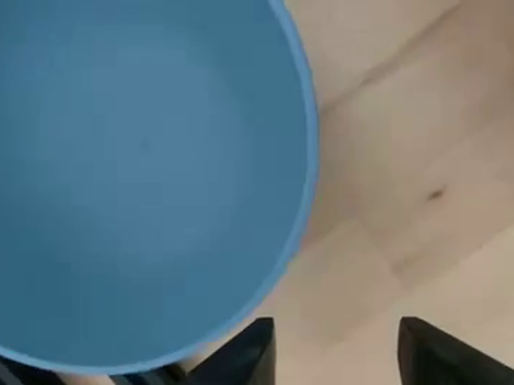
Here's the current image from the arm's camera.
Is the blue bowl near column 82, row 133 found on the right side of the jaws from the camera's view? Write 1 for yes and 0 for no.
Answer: 0
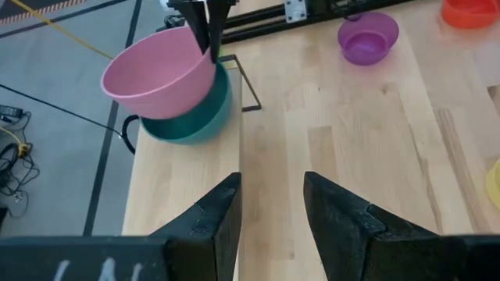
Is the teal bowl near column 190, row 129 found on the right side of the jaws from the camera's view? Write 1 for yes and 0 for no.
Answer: 0
